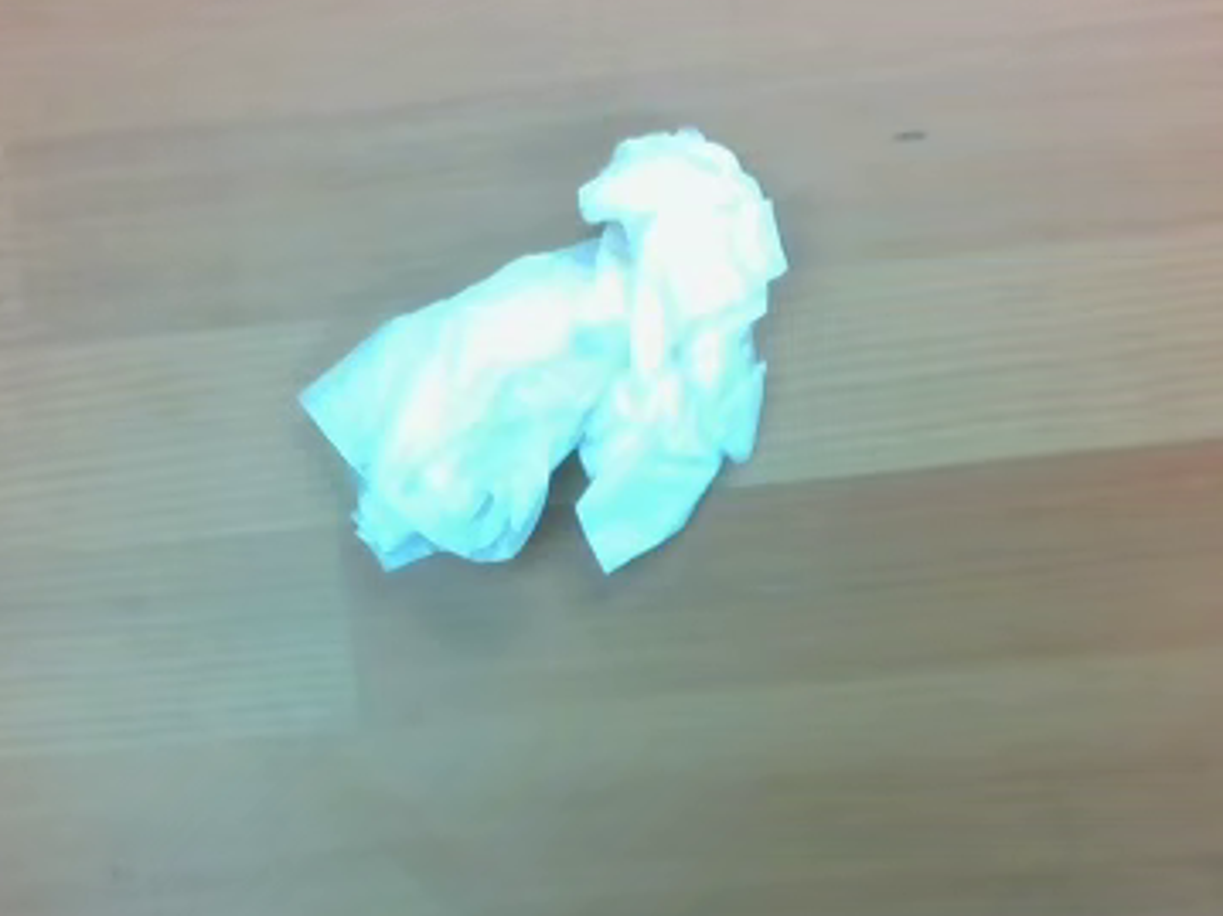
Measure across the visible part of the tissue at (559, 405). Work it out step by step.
Physical size ≈ 10.3 cm
Opposite edges: (373, 547), (780, 238)
Apparent size = √((780 - 373)² + (547 - 238)²) = 511 px
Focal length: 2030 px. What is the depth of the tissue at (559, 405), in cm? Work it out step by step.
Depth = focal length · physical size / apparent size = 2030 · 10.3 / 511 = 40.9 cm
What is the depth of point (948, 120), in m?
0.43
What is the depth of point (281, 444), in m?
0.43
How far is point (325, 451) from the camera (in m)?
0.43
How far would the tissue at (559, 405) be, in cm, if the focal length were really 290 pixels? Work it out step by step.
Depth = focal length · physical size / apparent size = 290 · 10.3 / 511 = 5.8 cm
